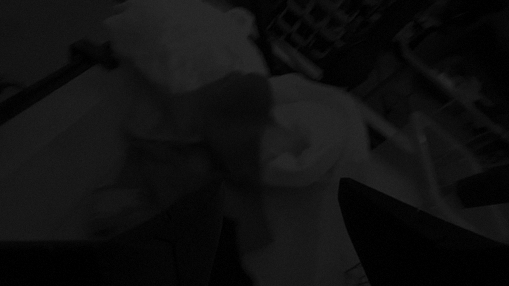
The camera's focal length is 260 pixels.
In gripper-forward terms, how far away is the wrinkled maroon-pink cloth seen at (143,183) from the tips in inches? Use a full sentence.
To be level with the wrinkled maroon-pink cloth seen at (143,183), the gripper must still advance 5.8 in.

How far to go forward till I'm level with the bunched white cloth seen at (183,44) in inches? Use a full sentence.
Counting only the direction the gripper points, the bunched white cloth seen at (183,44) is ahead of the jaw tips by 10.6 in.

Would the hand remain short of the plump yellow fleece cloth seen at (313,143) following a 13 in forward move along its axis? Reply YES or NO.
NO

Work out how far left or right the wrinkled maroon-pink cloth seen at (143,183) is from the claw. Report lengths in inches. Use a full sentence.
The TCP must translate sideways to align with the wrinkled maroon-pink cloth seen at (143,183), by 5.1 in left.

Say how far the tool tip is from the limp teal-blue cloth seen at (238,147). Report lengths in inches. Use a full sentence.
The limp teal-blue cloth seen at (238,147) is located 8.9 in from the end effector's fingertips.

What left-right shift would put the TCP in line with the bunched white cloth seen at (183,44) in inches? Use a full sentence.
Compared with the fingertips, the bunched white cloth seen at (183,44) sits off to the side by 4.2 in left.

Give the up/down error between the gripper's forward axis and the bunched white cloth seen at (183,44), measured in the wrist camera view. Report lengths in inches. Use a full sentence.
In the end effector frame, the vertical misalignment between the approach axis and the bunched white cloth seen at (183,44) is 2.4 in up.

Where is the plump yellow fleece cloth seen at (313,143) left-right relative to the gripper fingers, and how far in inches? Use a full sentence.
The left/right gap between the gripper fingers and the plump yellow fleece cloth seen at (313,143) measures 2.7 in right.

